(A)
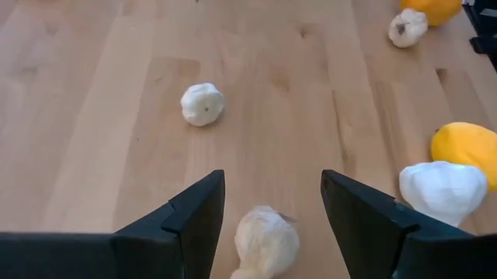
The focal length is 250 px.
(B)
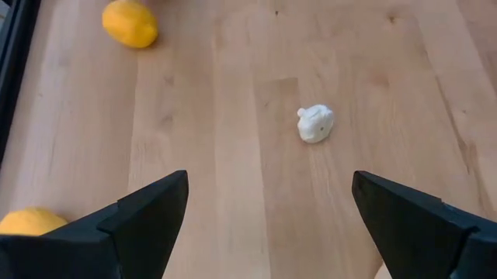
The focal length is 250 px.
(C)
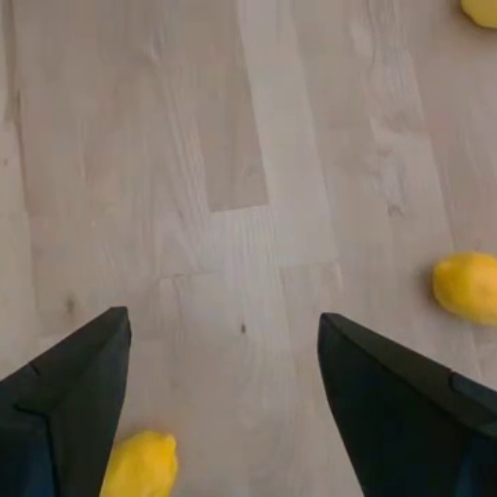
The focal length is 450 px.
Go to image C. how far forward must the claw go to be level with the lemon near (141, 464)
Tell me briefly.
Roughly 0.118 m ahead of the tips.
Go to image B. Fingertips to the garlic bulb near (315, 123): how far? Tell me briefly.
My estimate: 0.132 m.
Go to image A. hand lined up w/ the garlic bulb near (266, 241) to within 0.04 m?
no
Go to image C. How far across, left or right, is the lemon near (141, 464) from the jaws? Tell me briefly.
For the lemon near (141, 464): 0.040 m left.
